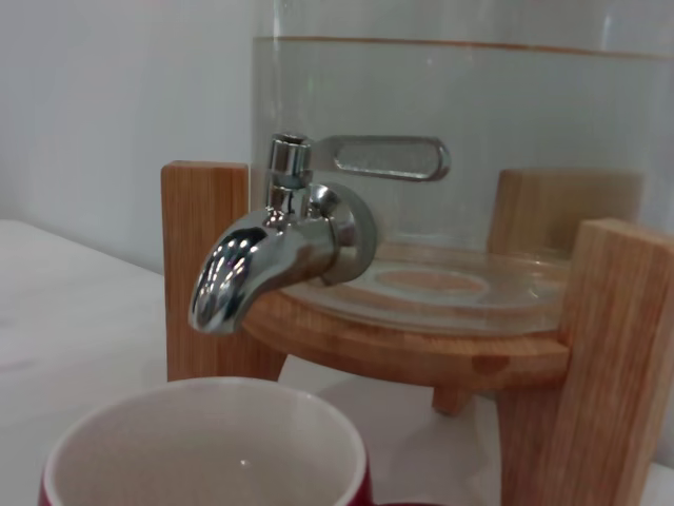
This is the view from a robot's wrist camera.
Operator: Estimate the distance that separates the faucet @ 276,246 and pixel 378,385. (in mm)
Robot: 228 mm
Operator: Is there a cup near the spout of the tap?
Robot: Yes, a cup with a white inside sits just below and in front of the spout.
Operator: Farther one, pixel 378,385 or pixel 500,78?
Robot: pixel 378,385
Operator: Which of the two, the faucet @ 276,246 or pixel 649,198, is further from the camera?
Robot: pixel 649,198
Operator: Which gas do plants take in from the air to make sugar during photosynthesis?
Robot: Carbon dioxide
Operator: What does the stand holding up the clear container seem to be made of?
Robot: Wood, possibly bamboo
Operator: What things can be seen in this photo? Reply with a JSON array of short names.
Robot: ["glass drink dispenser", "metal tap", "wooden stand", "cup", "white tabletop", "wall"]
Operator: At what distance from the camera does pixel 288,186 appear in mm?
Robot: 183 mm
